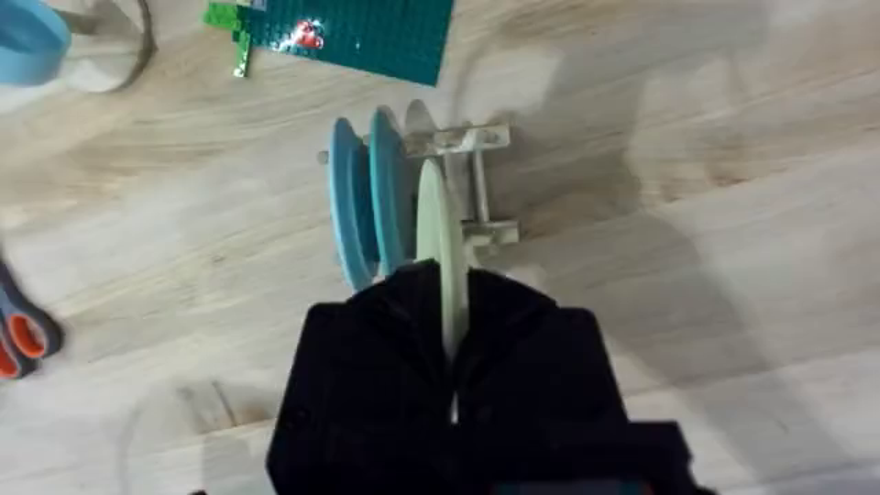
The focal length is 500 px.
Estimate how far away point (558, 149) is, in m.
0.357
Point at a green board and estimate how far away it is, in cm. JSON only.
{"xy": [382, 35], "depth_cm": 36.0}
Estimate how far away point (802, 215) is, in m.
0.338
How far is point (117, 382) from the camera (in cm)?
46.2
